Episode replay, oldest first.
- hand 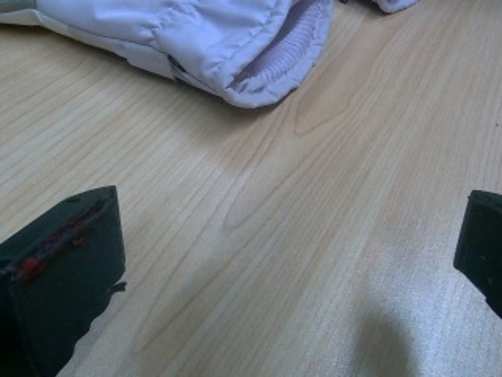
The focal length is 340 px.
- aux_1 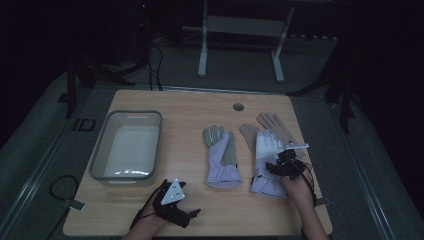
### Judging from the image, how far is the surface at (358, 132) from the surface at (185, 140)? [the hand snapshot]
81 mm

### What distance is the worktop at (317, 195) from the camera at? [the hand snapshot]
139 mm

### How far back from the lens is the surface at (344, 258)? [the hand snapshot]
122 mm

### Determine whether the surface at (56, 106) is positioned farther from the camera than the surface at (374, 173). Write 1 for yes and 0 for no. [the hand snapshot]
1

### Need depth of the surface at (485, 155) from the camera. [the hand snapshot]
153 mm

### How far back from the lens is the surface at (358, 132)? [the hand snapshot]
161 mm

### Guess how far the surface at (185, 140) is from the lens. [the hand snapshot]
157 mm

